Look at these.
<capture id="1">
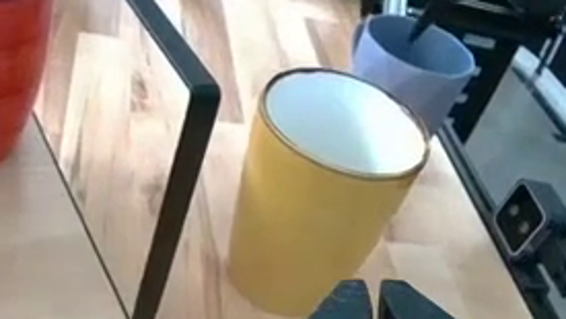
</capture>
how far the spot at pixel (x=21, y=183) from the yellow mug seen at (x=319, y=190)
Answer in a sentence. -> The real-world distance between the spot at pixel (x=21, y=183) and the yellow mug seen at (x=319, y=190) is approximately 6.1 in.
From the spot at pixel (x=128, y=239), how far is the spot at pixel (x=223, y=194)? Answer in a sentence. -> The distance from the spot at pixel (x=128, y=239) to the spot at pixel (x=223, y=194) is 3.2 in.
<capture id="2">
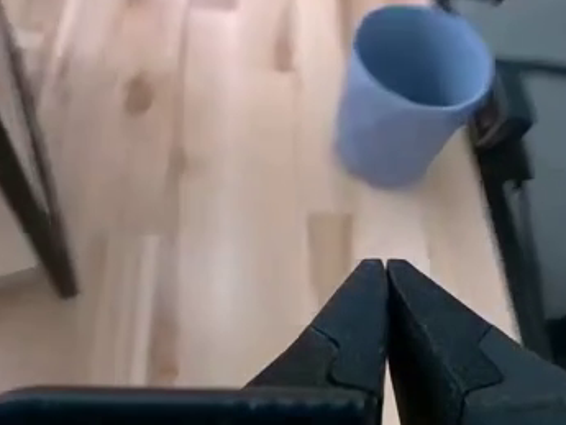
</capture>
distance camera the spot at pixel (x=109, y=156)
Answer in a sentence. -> The spot at pixel (x=109, y=156) is at a depth of 14.5 in.
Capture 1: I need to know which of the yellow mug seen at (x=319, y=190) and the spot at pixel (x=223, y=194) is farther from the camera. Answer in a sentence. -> Checking the yellow mug seen at (x=319, y=190) against the spot at pixel (x=223, y=194), the farther from the camera turns out to be the spot at pixel (x=223, y=194).
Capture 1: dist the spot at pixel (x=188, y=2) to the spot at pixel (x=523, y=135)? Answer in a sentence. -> Taking depth into account, the spot at pixel (x=188, y=2) and the spot at pixel (x=523, y=135) are 83.4 in apart.
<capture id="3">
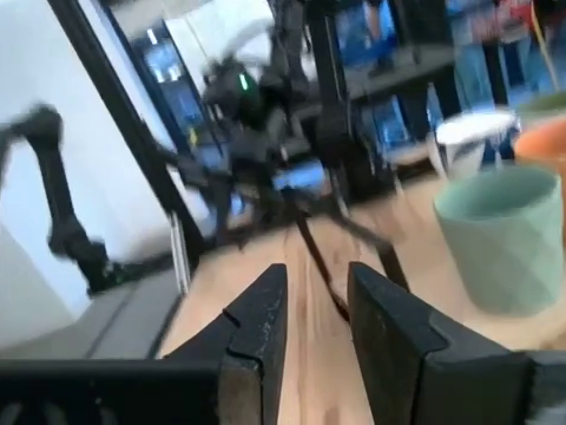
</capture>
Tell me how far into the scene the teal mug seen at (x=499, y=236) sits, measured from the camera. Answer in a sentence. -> The picture puts the teal mug seen at (x=499, y=236) at a depth of 10.8 in.
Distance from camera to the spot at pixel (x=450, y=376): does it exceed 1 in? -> yes
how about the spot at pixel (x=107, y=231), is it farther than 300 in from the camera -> no
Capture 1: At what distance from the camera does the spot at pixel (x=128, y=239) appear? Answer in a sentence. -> The depth at the spot at pixel (x=128, y=239) is 15.9 in.
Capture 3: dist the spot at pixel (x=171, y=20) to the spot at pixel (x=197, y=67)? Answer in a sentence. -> The spot at pixel (x=197, y=67) lies at a distance from the spot at pixel (x=171, y=20) of about 16.3 in.
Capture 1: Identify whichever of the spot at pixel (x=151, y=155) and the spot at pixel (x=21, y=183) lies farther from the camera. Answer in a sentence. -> Comparing the spot at pixel (x=151, y=155) with the spot at pixel (x=21, y=183), the object at greater depth is the spot at pixel (x=151, y=155).
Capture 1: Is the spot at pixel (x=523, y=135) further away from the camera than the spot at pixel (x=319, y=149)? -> yes
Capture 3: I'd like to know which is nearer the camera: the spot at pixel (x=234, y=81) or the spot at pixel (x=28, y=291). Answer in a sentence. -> Of the spot at pixel (x=28, y=291) and the spot at pixel (x=234, y=81), the one nearer the lens is the spot at pixel (x=234, y=81).
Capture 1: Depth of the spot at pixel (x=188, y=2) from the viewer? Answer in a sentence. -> Along the camera's viewing axis, the spot at pixel (x=188, y=2) is 26.7 in out.
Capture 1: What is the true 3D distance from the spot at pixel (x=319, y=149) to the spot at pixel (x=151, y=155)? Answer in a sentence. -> The spot at pixel (x=151, y=155) lies at a distance from the spot at pixel (x=319, y=149) of about 6.7 in.
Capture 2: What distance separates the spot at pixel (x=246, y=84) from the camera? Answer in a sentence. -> The distance from the camera to the spot at pixel (x=246, y=84) is 16.3 in.
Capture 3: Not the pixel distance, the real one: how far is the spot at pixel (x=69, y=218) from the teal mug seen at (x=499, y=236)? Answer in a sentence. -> The distance separating the spot at pixel (x=69, y=218) and the teal mug seen at (x=499, y=236) is roughly 31.2 in.
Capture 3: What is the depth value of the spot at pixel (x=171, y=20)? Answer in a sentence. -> The depth at the spot at pixel (x=171, y=20) is 124.4 in.
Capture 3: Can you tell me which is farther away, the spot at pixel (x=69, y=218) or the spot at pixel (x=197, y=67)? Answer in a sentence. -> Of the spot at pixel (x=69, y=218) and the spot at pixel (x=197, y=67), the camera is farther from the spot at pixel (x=197, y=67).
